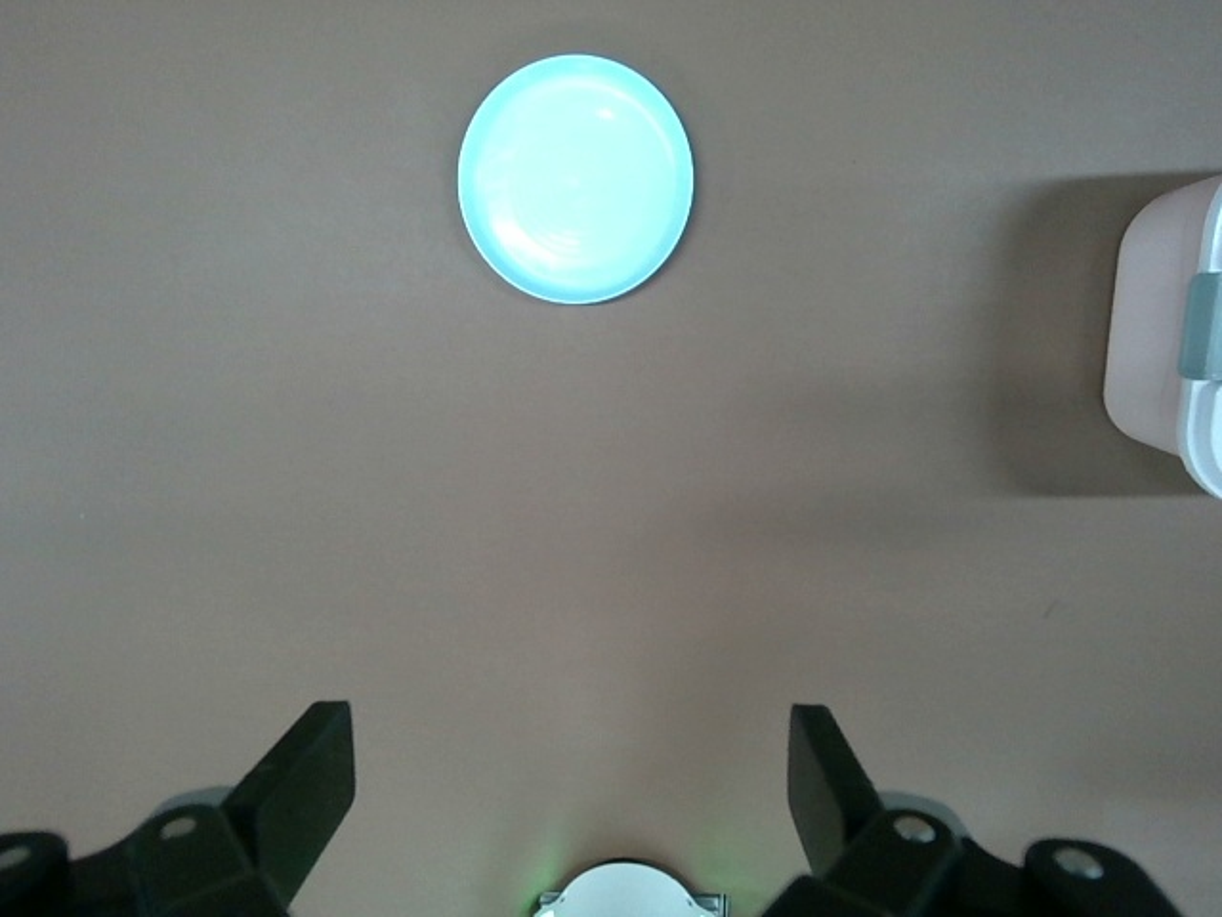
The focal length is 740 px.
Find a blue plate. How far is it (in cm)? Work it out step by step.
Pixel: (575, 161)
Opposite edges: (575, 56), (575, 302)
Apparent size = 302 - 56 = 246 px
Actual size ≈ 18.3 cm
Distance = focal length · actual size / apparent size = 740 · 18.3 / 246 = 55.0 cm
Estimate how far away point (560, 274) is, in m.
0.601
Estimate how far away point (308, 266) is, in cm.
61.7
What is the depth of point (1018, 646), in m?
0.659
